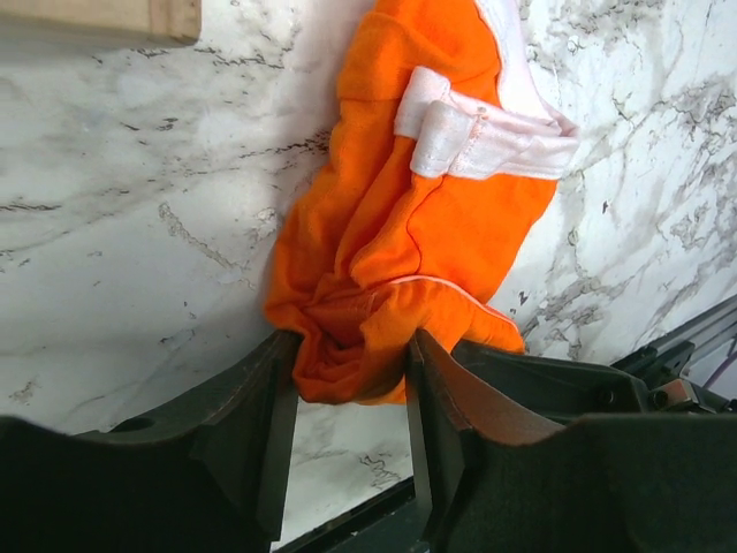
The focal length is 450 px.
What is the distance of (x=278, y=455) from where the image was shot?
0.351 ft

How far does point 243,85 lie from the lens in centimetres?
11.6

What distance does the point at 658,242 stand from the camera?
33.7 centimetres

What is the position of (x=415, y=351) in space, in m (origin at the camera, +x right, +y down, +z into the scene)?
(0.011, 0.018, 0.119)

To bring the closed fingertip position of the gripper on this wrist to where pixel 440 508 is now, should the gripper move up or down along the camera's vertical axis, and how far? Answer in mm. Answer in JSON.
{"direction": "down", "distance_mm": 18}

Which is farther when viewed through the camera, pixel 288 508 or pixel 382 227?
pixel 288 508

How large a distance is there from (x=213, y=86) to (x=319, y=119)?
0.03 metres

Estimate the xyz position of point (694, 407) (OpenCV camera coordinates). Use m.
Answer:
(0.127, 0.049, 0.175)

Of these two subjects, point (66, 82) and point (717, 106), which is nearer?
point (66, 82)

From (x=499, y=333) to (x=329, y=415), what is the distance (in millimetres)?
76

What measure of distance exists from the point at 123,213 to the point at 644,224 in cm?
31.9

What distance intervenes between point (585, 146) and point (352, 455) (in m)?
0.19

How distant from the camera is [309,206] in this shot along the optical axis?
13.1cm

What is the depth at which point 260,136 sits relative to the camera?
0.407 feet

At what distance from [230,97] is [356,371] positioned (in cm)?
8.2

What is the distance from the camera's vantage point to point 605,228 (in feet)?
0.90

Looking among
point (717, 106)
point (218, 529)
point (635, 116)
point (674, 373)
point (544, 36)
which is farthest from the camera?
point (674, 373)

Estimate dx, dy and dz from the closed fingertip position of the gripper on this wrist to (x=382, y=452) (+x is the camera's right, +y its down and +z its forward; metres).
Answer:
(0.012, 0.063, 0.067)

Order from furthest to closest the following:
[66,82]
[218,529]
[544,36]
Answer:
[544,36] → [66,82] → [218,529]

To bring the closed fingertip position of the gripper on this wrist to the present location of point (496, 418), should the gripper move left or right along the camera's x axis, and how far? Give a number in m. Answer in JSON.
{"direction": "right", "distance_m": 0.027}

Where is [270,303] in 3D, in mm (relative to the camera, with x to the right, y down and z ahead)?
(-32, 7, 140)

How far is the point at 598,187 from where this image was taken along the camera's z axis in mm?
250

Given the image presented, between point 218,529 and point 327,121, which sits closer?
point 218,529

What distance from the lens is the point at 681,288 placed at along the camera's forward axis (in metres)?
0.42

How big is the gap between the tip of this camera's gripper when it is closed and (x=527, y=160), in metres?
0.09

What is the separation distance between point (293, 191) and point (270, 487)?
82mm

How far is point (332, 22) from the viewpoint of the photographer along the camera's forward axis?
0.12m
